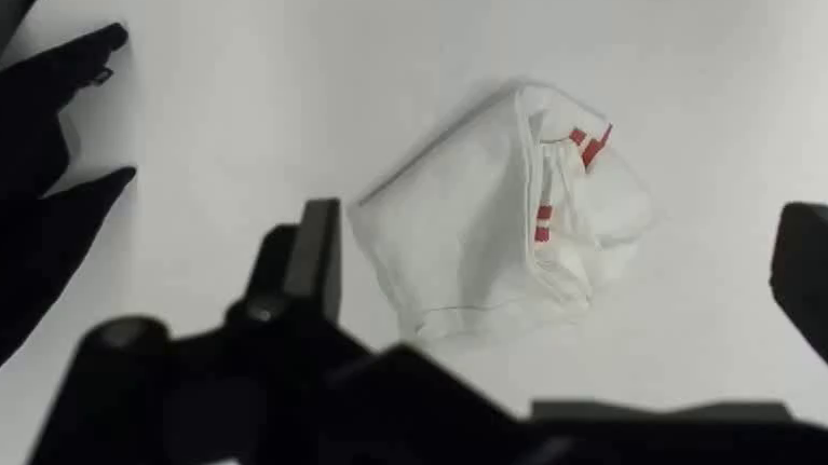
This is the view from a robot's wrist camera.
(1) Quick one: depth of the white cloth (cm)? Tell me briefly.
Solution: 60.2cm, roughly.
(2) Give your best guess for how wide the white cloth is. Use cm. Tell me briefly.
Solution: 20.7cm
